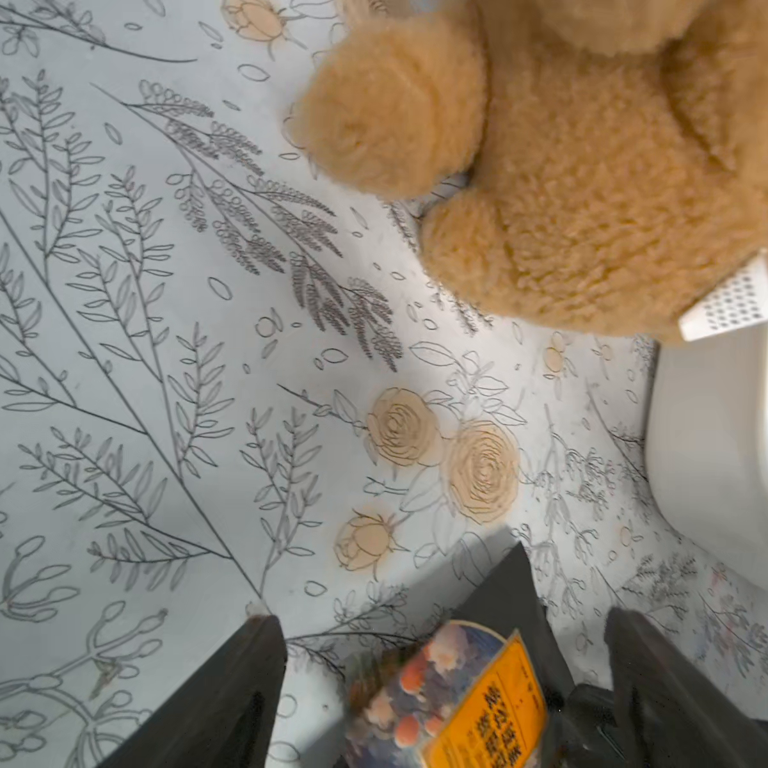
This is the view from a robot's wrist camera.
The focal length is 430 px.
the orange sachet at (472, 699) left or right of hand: right
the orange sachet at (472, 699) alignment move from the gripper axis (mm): 12 right / 59 down
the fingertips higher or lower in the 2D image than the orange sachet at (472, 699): higher
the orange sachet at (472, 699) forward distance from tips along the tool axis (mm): 20
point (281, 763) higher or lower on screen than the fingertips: lower
